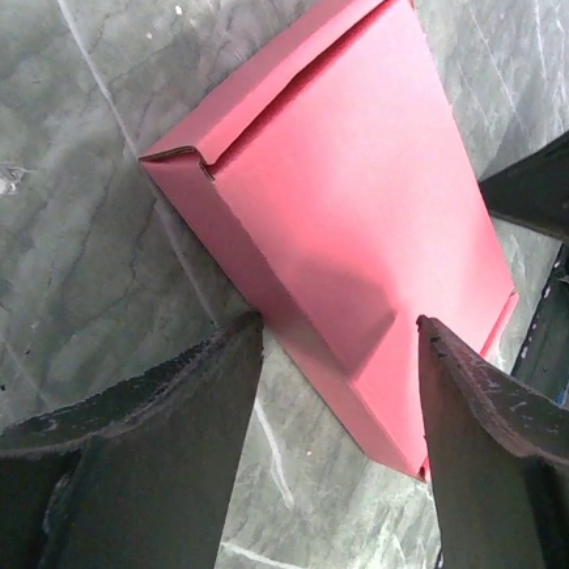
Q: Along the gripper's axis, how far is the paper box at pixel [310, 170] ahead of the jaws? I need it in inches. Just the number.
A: 0.6
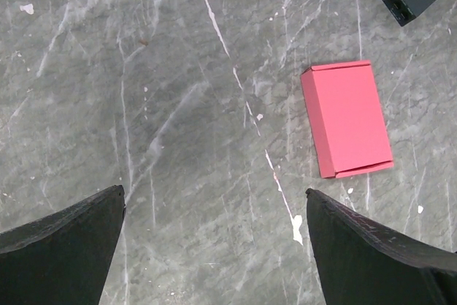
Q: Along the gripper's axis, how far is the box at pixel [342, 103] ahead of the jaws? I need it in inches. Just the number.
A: 7.7
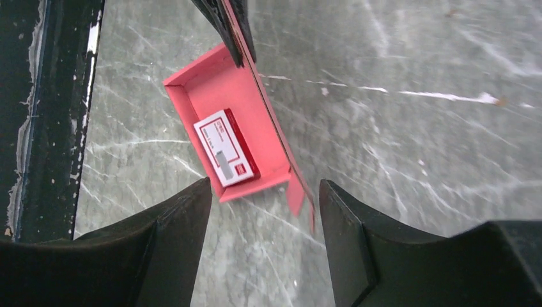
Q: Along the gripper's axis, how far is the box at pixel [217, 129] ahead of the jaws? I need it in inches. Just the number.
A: 4.0
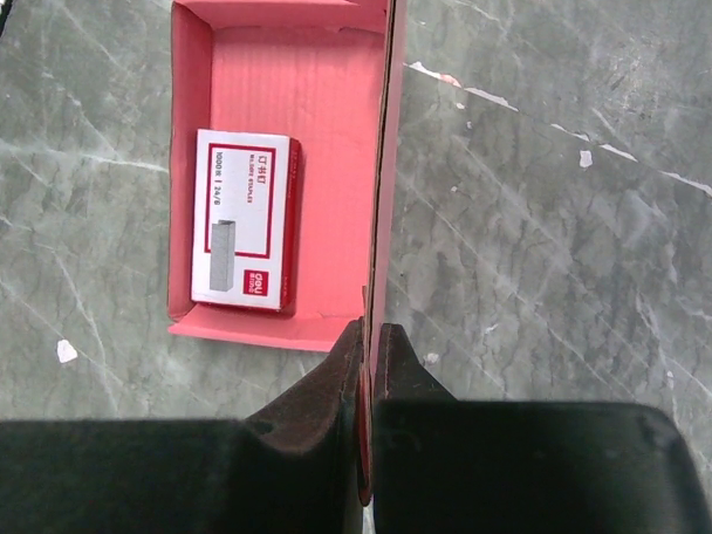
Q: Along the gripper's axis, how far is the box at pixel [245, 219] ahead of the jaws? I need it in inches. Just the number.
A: 2.4
